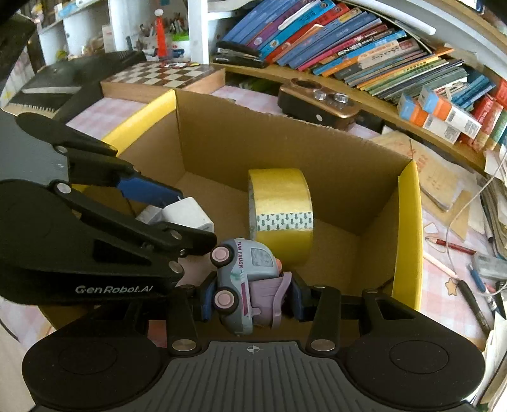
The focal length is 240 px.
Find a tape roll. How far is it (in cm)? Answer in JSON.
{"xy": [279, 193], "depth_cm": 17.4}
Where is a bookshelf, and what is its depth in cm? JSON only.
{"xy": [379, 107], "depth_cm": 39.3}
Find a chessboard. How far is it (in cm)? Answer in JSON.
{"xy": [145, 80], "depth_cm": 38.9}
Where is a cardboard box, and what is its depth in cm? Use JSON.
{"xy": [201, 148], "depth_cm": 24.9}
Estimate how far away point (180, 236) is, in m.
0.122
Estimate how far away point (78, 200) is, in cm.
7.7
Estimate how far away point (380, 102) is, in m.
0.410
